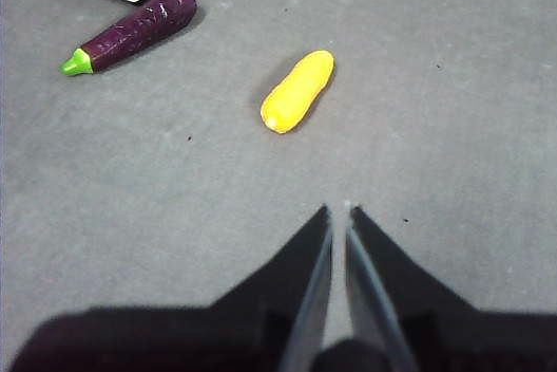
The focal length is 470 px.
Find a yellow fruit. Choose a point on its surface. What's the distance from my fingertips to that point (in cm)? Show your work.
Where the fingertips would meet: at (344, 216), depth: about 13.4 cm
Yellow fruit: at (298, 91), depth: about 52.1 cm
Ahead = object depth - fingertip depth = 52.1 - 13.4 = 38.7 cm
Right of the fingertips: about -5.2 cm
Down from the fingertips: about -6.2 cm
Distance = sqrt(ahead^2 + right^2 + down^2) = sqrt(38.7^2 + (-5.2)^2 + (-6.2)^2) = 39.5 cm
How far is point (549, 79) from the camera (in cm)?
69.4
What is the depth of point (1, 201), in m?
0.419
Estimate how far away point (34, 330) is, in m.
0.372
